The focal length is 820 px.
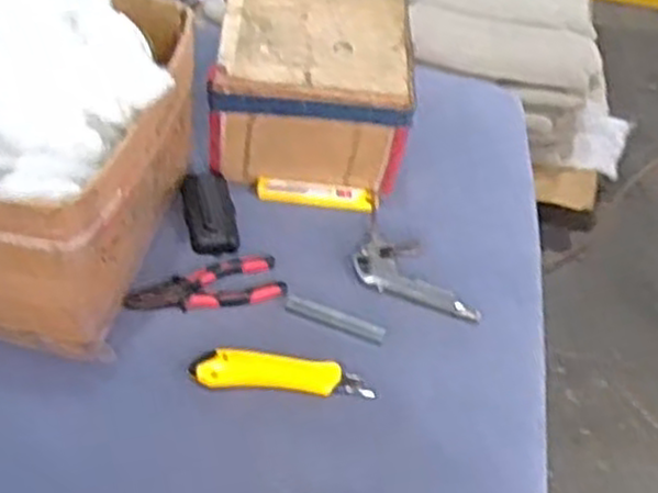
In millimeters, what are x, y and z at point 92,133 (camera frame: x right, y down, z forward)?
(-191, -89, 658)

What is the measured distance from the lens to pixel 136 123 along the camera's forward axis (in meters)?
0.673

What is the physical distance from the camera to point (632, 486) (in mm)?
1601

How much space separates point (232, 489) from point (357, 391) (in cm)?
14.7

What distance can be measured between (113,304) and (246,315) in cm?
12.8

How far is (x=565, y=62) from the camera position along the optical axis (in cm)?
191.6

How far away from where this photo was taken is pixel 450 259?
35.17 inches

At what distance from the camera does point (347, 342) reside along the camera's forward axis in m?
0.784

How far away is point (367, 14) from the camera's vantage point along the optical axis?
37.34 inches

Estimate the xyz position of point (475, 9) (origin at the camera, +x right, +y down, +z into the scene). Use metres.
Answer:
(0.346, -0.565, 2.089)

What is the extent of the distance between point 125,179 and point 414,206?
37.0 cm

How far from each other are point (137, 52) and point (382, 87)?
28.3 centimetres

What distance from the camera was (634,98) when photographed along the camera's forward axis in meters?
2.701

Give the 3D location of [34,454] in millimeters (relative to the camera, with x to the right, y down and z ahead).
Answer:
(-245, 173, 649)

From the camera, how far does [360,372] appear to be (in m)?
0.764

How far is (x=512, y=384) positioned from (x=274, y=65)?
1.334ft

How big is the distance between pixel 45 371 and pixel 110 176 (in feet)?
0.637

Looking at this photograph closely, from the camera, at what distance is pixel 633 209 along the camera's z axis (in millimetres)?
2114
